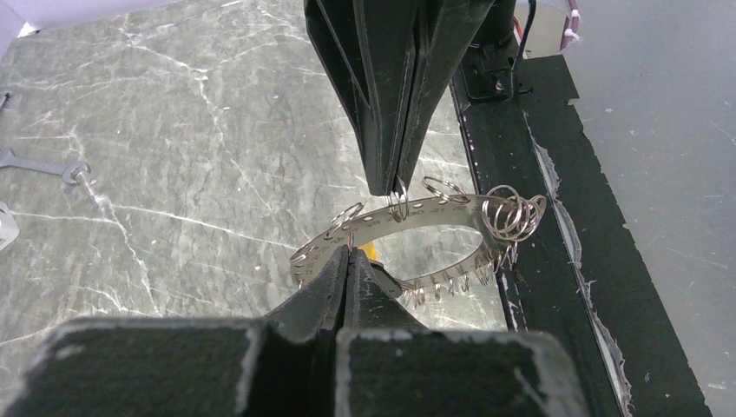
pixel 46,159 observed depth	496 millimetres
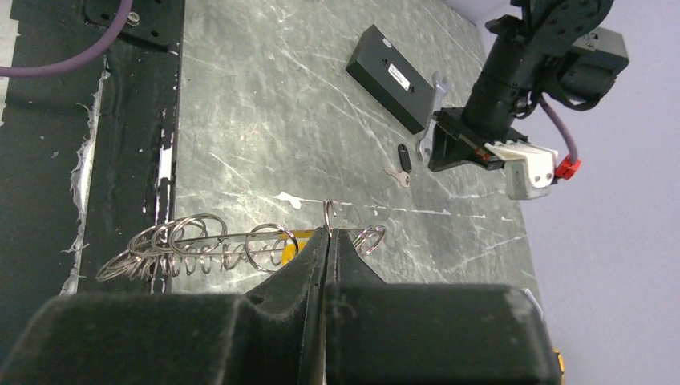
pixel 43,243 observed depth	249 millimetres
